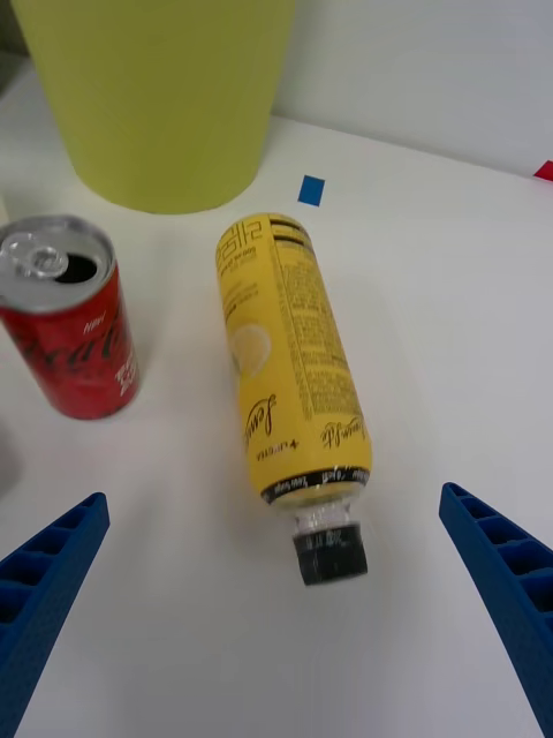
<question>Quick check: width of the yellow bottle at (295, 369)?
1) 5.9cm
2) 4.1cm</question>
<answer>1)</answer>
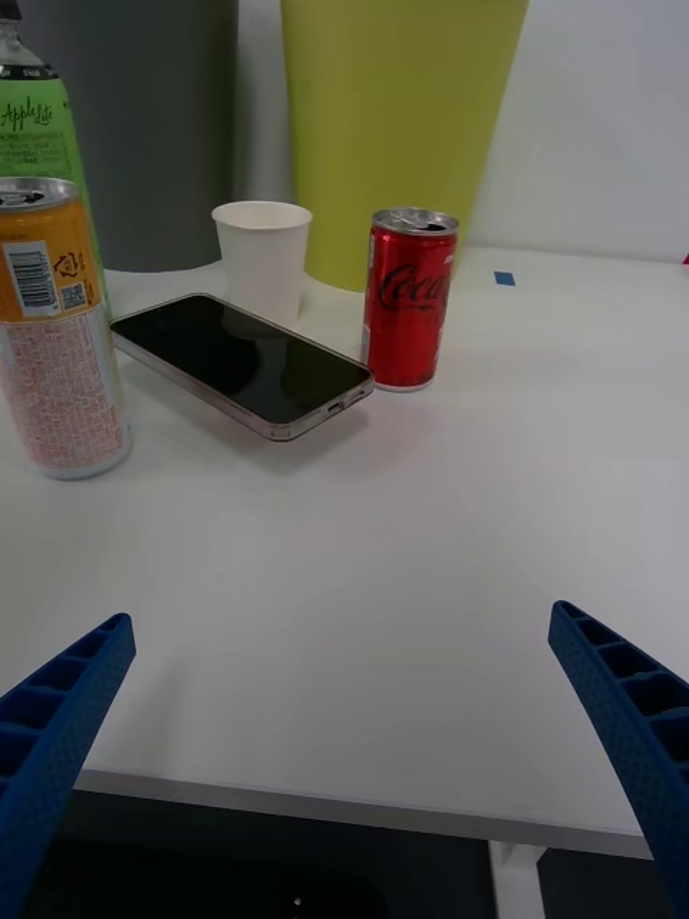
<question>Quick check: width of the red can at (411, 299)?
1) 8.6cm
2) 24.4cm
3) 5.1cm
4) 14.5cm</question>
<answer>3)</answer>
